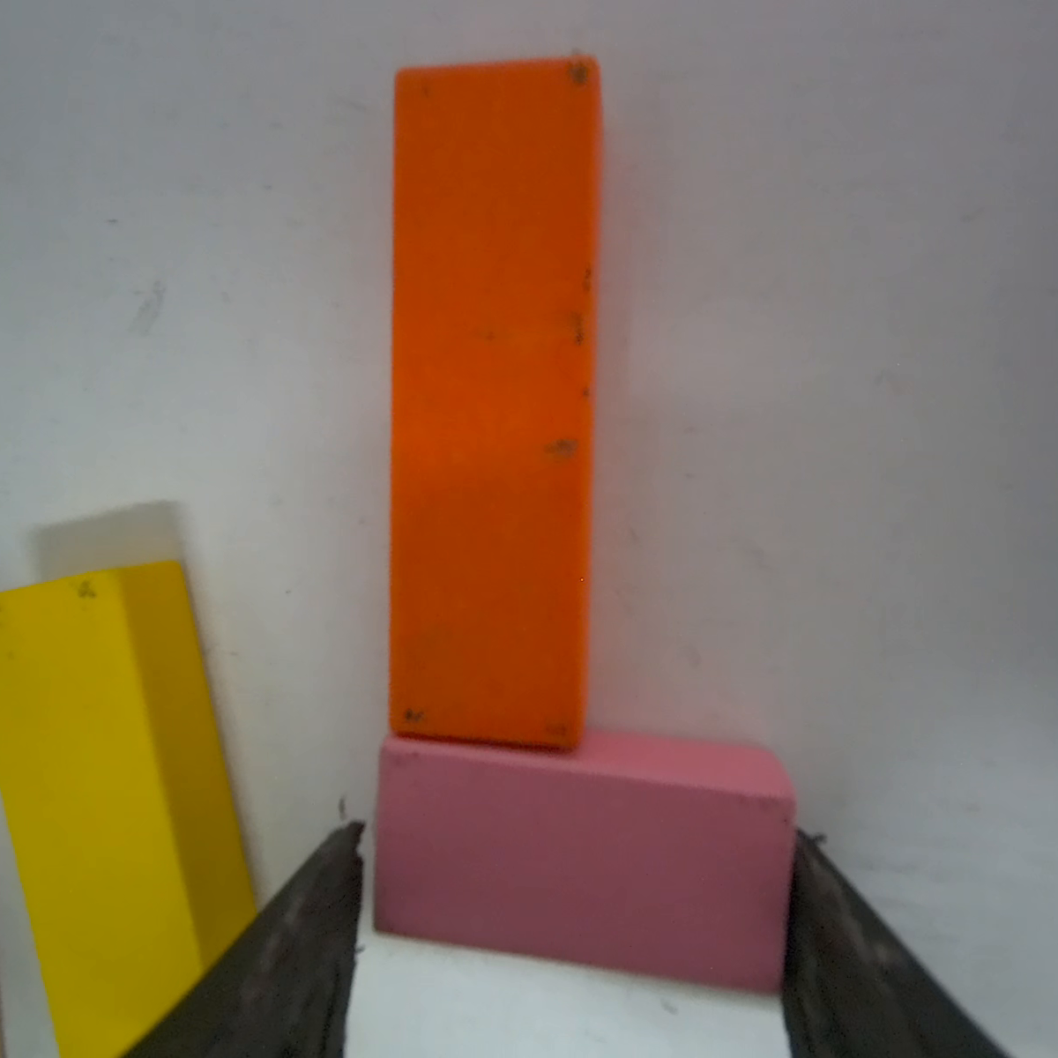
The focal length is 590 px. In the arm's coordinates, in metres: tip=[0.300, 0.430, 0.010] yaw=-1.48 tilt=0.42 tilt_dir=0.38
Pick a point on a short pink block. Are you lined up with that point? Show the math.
Short pink block: at (580, 861)
Going straight down, the gripper lands at: (577, 869)
Error right in the picture: about 0.002 m
Error up in the picture: about 0.009 m
Picture right, in the arm's axes = (cos(yaw), sin(yaw)) = (cos(-1.48), sin(-1.48)) = (0.091, -0.996)
Picture up, in the arm's axes = (-sin(yaw), cos(yaw)) = (0.996, 0.091)
Move = error right * picture right + error up * picture up = 0.002 * (0.091, -0.996) + 0.009 * (0.996, 0.091) = (0.009, -0.001) m
New position = tip + move = (0.300, 0.430) + (0.009, -0.001) = (0.309, 0.429) m
Length of the move = sqrt(0.009^2 + (-0.001)^2) = 0.009 m
Lined up (within 0.02 m)? 0.009 < 0.02, so yes
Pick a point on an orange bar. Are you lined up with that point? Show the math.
Orange bar: at (488, 402)
Going straight down, the gripper lands at: (577, 869)
Error right in the picture: about -0.011 m
Error up in the picture: about 0.067 m
Picture right, in the arm's axes = (cos(yaw), sin(yaw)) = (cos(-1.48), sin(-1.48)) = (0.091, -0.996)
Picture up, in the arm's axes = (-sin(yaw), cos(yaw)) = (0.996, 0.091)
Move = error right * picture right + error up * picture up = -0.011 * (0.091, -0.996) + 0.067 * (0.996, 0.091) = (0.066, 0.017) m
New position = tip + move = (0.300, 0.430) + (0.066, 0.017) = (0.366, 0.447) m
Length of the move = sqrt(0.066^2 + 0.017^2) = 0.068 m
Lined up (within 0.02 m)? 0.068 >= 0.02, so no
